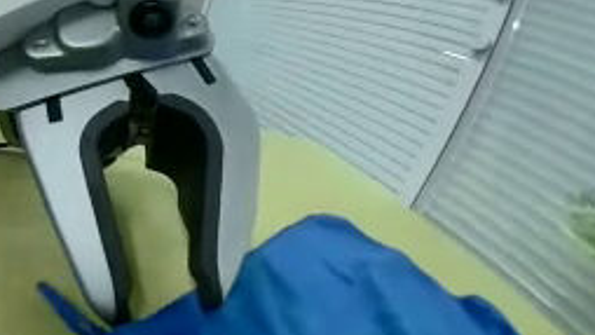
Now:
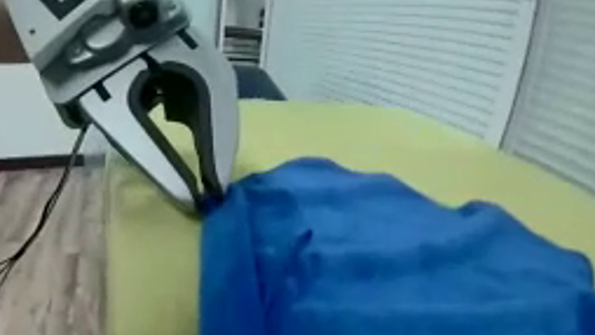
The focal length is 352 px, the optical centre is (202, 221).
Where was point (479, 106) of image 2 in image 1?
[398, 160]
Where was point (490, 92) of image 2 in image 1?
[413, 148]
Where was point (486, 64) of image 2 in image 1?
[415, 119]
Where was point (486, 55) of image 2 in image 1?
[417, 109]
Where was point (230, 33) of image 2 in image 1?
hidden
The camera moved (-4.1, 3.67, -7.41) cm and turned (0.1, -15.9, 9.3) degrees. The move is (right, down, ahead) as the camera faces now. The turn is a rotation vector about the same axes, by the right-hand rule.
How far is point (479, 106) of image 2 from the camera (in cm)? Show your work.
Same point in image 1: (398, 160)
Lens distortion: too large to triangulate
Depth ≈ 51.7 cm
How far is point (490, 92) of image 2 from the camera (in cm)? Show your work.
Same point in image 1: (413, 148)
Lens distortion: too large to triangulate
Depth ≈ 48.8 cm
